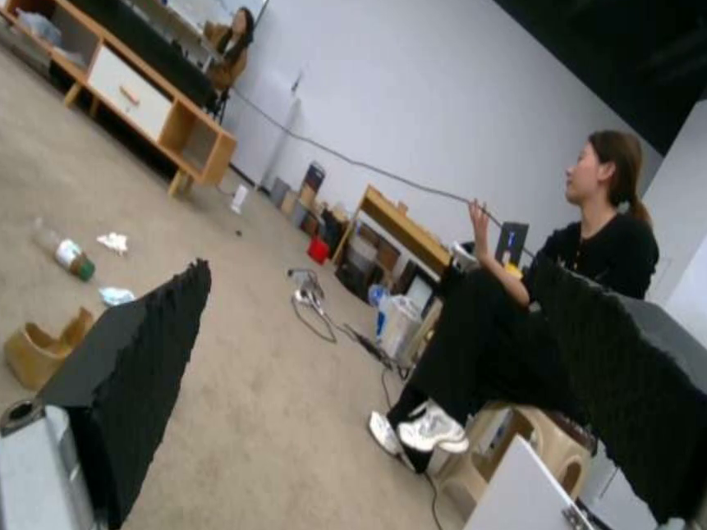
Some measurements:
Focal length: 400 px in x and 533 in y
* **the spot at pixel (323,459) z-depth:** 1.15 metres
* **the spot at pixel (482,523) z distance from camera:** 0.72 metres
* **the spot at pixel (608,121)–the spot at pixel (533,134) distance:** 0.95 metres
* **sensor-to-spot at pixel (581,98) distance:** 5.19 metres
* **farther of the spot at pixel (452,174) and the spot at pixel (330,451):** The spot at pixel (452,174)
